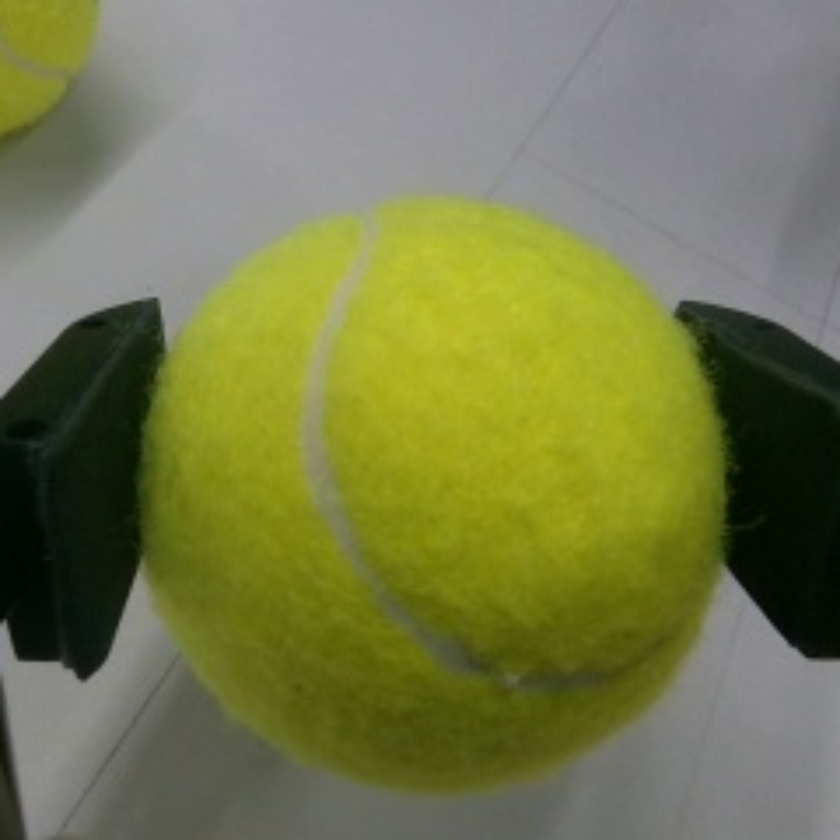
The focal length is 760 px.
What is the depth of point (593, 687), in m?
0.08
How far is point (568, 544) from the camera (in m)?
0.07
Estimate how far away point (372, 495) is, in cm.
7.1
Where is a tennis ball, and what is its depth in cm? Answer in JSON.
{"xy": [432, 463], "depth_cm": 7.1}
